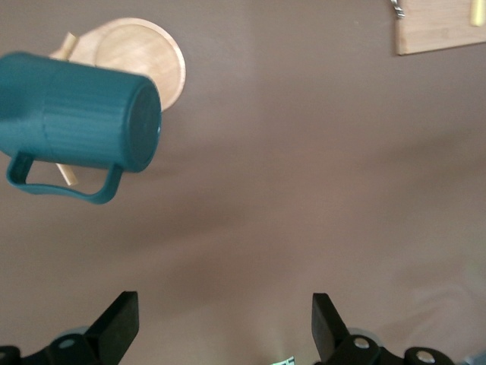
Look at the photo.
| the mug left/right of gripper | Left |
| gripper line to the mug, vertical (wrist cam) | Up by 10.7 centimetres |
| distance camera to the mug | 19.5 centimetres |
